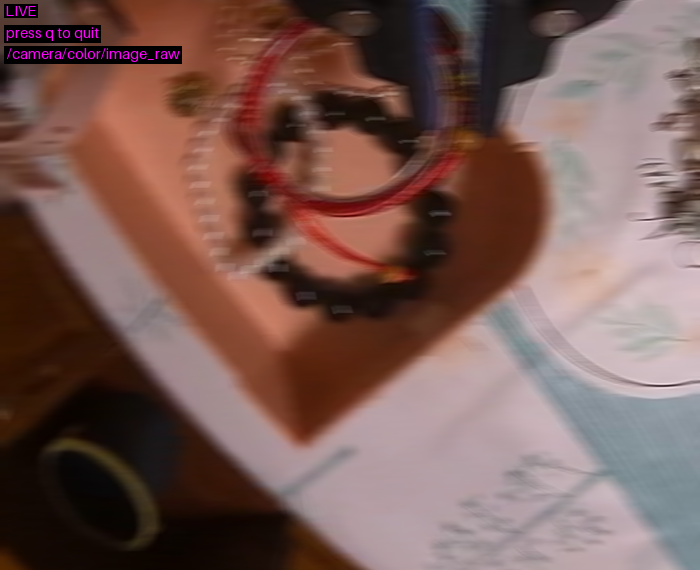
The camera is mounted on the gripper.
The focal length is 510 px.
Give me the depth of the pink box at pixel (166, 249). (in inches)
7.7 inches

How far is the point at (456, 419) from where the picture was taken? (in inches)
9.0 inches

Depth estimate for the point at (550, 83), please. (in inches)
7.4 inches

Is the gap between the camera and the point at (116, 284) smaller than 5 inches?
nope

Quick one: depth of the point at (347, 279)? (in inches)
8.4 inches

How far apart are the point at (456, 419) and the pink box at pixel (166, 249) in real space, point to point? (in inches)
5.9 inches

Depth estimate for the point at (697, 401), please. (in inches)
8.4 inches

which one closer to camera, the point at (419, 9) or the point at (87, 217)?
the point at (419, 9)

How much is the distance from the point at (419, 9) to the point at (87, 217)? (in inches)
8.0 inches

